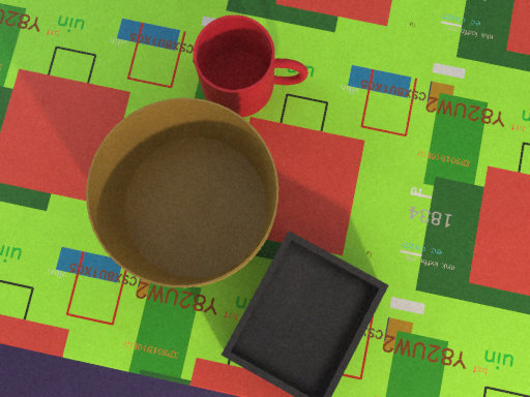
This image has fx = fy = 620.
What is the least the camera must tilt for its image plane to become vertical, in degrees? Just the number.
81
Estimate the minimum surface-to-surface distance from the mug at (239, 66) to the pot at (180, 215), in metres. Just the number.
0.020
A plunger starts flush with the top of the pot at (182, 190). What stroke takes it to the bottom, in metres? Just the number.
0.109
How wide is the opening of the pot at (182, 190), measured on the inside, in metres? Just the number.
0.178
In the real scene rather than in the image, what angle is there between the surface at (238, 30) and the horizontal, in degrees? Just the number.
90
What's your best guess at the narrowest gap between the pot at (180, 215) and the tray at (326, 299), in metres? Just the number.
0.017
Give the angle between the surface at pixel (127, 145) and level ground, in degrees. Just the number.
85
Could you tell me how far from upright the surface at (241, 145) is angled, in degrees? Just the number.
9
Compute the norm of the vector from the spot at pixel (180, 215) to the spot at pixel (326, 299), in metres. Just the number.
0.186
